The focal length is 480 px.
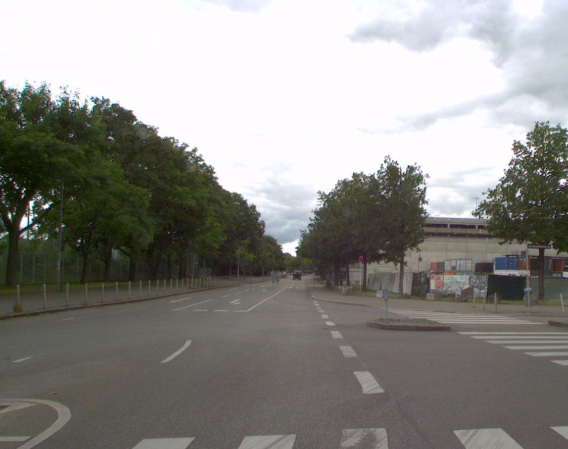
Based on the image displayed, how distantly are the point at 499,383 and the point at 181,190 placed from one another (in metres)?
42.8

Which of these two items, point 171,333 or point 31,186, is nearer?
point 171,333

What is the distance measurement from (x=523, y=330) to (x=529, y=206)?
687 inches

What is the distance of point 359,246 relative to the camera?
42129 millimetres

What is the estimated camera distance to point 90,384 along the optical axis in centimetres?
703

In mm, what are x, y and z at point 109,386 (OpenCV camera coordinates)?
(-2352, 2231, 6907)

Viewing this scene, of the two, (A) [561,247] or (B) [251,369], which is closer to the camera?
(B) [251,369]

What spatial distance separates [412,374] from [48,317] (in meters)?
14.0

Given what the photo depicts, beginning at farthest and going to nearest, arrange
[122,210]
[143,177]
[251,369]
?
[143,177]
[122,210]
[251,369]

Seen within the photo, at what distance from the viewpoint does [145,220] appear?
3839 centimetres

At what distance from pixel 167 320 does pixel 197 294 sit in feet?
59.3

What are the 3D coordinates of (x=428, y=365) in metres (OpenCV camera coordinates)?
(2.48, 2.35, 7.70)

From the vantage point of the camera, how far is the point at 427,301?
2781cm

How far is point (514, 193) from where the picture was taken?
2774cm

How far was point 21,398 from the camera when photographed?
6.32m

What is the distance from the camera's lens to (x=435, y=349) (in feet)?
30.9

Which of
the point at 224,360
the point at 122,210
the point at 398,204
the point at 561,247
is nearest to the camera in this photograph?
the point at 224,360

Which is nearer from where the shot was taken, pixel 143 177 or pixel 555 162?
pixel 555 162

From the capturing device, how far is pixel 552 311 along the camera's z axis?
2079cm

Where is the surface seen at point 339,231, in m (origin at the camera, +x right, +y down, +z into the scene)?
(5.68, 0.77, 46.49)

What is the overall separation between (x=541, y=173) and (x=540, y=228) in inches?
160

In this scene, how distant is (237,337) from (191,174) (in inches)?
1507

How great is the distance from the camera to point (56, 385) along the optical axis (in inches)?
278
